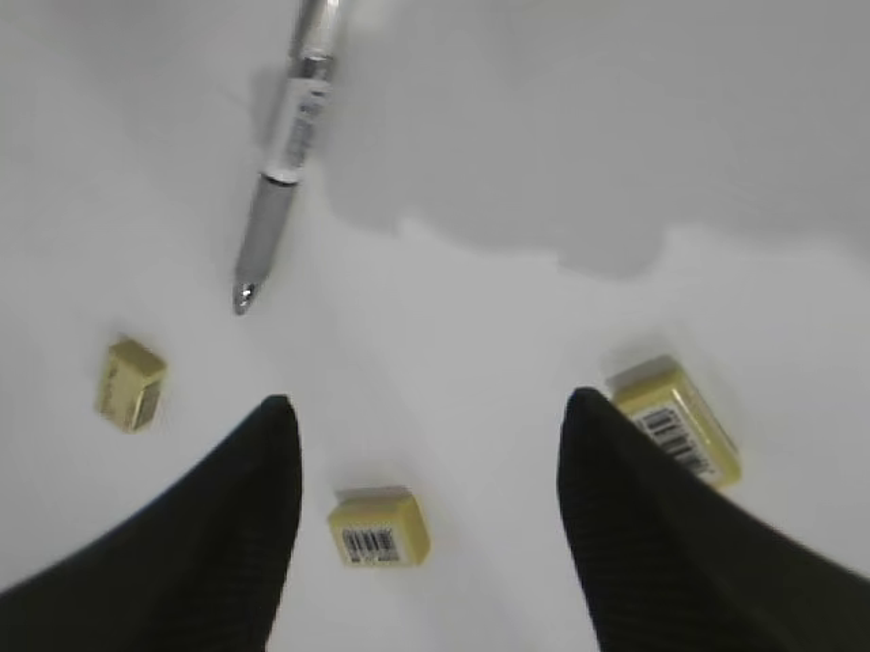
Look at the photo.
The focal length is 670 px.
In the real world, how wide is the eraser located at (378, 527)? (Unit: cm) 3.5 cm
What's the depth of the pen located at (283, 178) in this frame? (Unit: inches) 8.4 in
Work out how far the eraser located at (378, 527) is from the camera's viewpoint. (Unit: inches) 9.1 in
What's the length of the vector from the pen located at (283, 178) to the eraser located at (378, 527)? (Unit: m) 0.122 m
